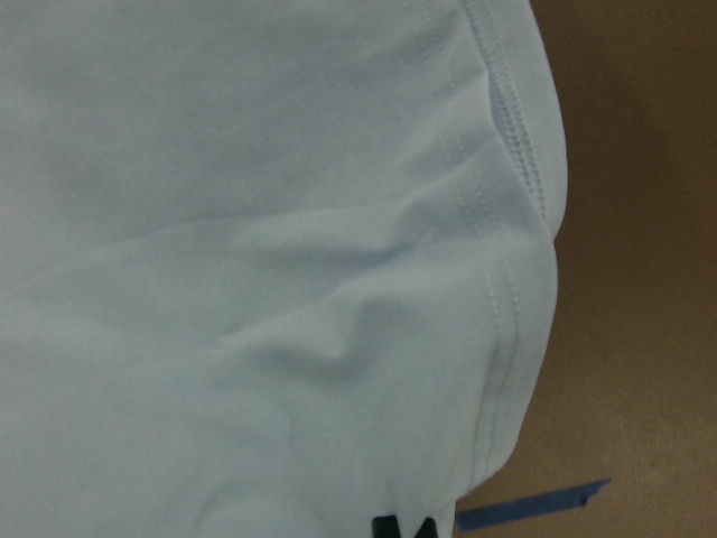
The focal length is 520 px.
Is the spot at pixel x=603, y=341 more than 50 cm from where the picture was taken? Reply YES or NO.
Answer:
NO
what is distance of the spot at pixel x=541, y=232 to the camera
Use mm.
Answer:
Approximately 198 mm.
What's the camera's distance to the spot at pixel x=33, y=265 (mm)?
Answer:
That's 226 mm.
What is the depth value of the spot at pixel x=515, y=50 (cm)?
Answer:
About 20 cm.
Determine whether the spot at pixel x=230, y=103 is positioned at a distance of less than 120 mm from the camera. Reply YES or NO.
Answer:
NO
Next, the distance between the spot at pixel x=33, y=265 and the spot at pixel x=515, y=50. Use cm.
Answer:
roughly 22 cm
